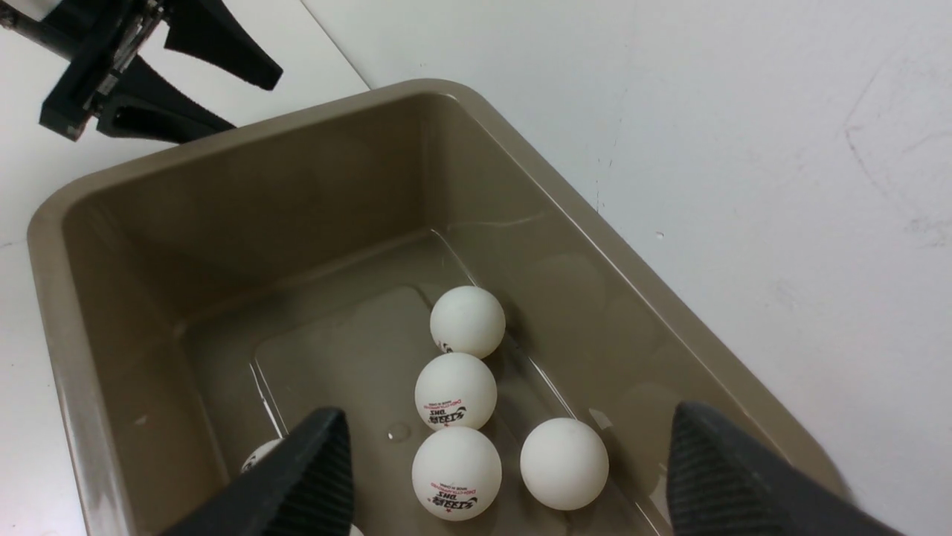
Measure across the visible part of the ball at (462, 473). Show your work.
True size: about 3.9 cm
Edges: (412, 473), (502, 473)
Apparent size = 502 - 412 = 90 px
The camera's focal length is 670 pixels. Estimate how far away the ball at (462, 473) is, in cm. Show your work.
Depth = focal length * true size / apparent size = 670 * 3.9 / 90 = 29.0 cm
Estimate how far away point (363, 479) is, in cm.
32.3
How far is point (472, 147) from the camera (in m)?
0.364
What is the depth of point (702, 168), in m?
0.247
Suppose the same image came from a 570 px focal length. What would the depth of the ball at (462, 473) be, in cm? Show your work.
Depth = focal length * true size / apparent size = 570 * 3.9 / 90 = 24.7 cm
